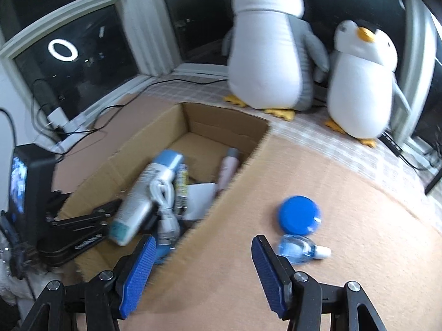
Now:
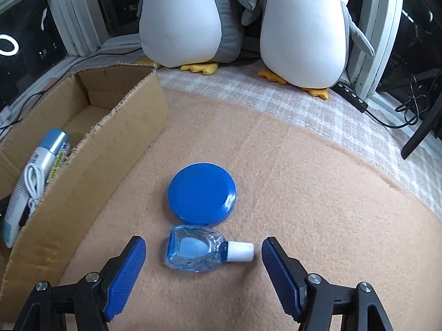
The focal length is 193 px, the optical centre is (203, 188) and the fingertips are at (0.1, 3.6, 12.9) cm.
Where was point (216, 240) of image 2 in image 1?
[307, 245]
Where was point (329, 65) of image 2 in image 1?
[377, 123]
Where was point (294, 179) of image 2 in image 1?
[351, 210]
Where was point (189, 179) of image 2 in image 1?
[292, 205]
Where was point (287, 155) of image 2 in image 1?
[348, 193]
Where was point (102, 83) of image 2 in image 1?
[210, 118]
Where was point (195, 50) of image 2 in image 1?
[279, 99]
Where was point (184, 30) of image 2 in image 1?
[271, 81]
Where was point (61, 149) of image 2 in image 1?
[183, 169]
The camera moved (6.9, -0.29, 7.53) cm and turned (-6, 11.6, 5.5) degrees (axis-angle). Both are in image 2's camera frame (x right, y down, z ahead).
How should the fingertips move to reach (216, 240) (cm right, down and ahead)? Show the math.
In image 1: (307, 245)
Lens distortion: too large to triangulate
Estimated depth: about 12.1 cm
Right of the camera = (x - centre x) * depth / focal length = (216 - 203) * 12.1 / 193 = 0.8 cm
Down from the camera = (y - centre y) * depth / focal length = (240 - 188) * 12.1 / 193 = 3.3 cm
Offset = (right, down, depth) - fingertips = (0.8, 3.3, 12.1) - (0.1, 3.6, 12.9) = (0.7, -0.3, -0.8) cm
Between the fingers? yes
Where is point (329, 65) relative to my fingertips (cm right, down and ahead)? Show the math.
In image 1: (377, 123)
Lens distortion: too large to triangulate
Estimated depth: about 16.0 cm
Right of the camera: about 15.3 cm
Down from the camera: about -14.9 cm
Offset = (right, down, depth) - fingertips = (15.3, -14.9, 16.0) - (0.1, 3.6, 12.9) = (15.2, -18.5, 3.1) cm
Between the fingers? no
